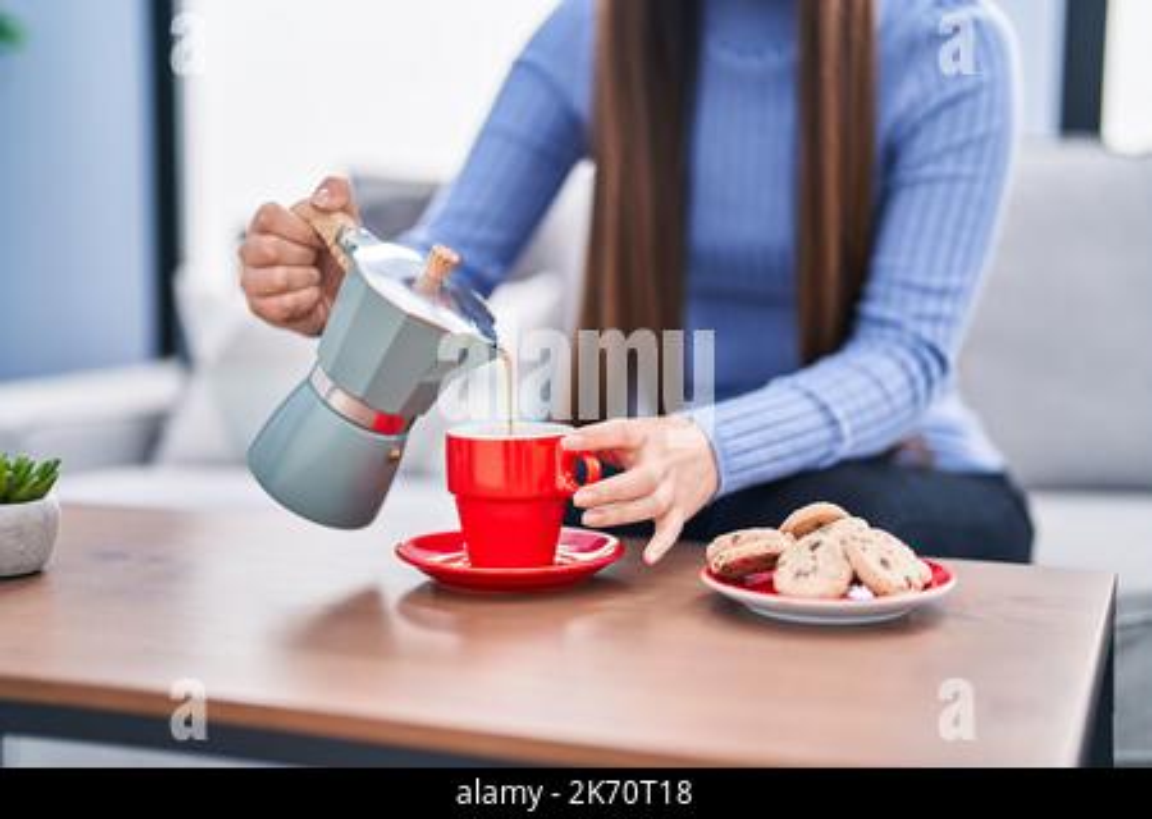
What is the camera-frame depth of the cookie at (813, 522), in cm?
94.7
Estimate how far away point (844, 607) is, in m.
0.852
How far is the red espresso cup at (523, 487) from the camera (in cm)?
93.3
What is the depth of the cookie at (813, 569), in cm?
86.8
